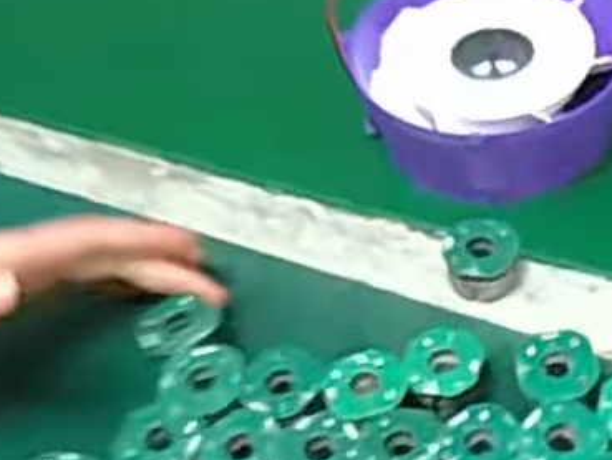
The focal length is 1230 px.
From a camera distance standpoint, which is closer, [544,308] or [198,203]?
[544,308]

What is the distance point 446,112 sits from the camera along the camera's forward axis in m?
0.562

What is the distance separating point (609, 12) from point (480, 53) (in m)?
0.064

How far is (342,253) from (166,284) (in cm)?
7.9

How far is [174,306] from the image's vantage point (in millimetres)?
515

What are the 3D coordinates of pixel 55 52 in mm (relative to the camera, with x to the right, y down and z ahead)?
(-237, -169, 1242)

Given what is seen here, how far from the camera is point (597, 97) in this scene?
0.541m

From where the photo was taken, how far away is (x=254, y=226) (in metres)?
0.562

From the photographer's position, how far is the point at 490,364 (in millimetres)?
470

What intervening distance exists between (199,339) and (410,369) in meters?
0.090

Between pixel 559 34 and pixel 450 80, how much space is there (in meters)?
0.056

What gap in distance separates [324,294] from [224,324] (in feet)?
0.143

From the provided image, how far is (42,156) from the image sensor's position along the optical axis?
2.065 ft

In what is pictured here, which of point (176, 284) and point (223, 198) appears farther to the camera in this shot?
point (223, 198)

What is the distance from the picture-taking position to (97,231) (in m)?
0.512

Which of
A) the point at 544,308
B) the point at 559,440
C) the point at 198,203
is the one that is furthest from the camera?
the point at 198,203

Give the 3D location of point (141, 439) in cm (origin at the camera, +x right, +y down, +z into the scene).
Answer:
(-6.2, 8.0, 48.2)

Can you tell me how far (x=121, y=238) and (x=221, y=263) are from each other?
48 millimetres

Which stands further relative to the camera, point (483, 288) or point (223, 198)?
point (223, 198)

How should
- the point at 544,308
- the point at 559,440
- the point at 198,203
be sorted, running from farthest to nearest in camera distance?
the point at 198,203 → the point at 544,308 → the point at 559,440

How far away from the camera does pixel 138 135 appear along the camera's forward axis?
1.266m

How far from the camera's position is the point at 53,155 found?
63.2cm

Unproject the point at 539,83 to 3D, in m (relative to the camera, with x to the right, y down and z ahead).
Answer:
(0.106, -0.067, 0.557)
